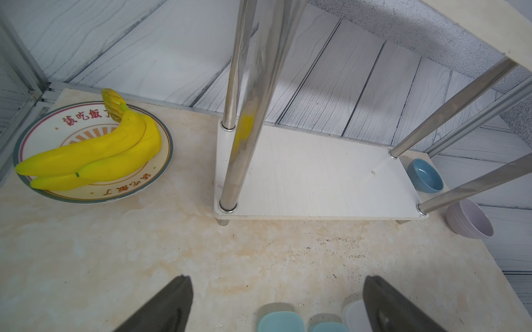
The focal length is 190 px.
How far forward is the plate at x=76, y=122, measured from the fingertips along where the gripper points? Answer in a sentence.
The axial distance from the jaws to the plate at x=76, y=122 is 0.261 metres.
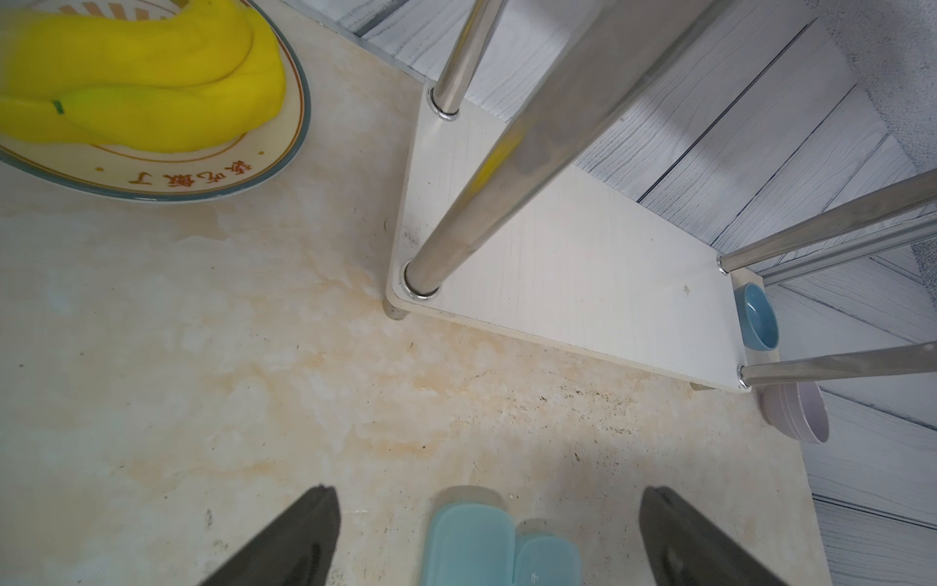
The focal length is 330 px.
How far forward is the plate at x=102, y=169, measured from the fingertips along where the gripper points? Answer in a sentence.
The axial distance from the jaws to the plate at x=102, y=169 is 0.152 metres.
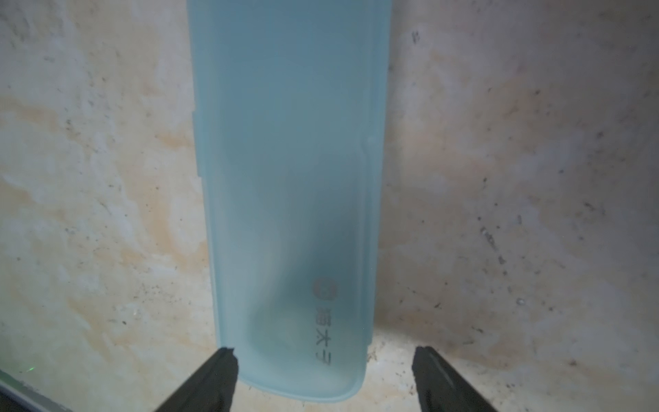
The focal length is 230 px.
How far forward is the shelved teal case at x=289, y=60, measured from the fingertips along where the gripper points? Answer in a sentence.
The axial distance from the jaws to the shelved teal case at x=289, y=60 is 0.045 metres.
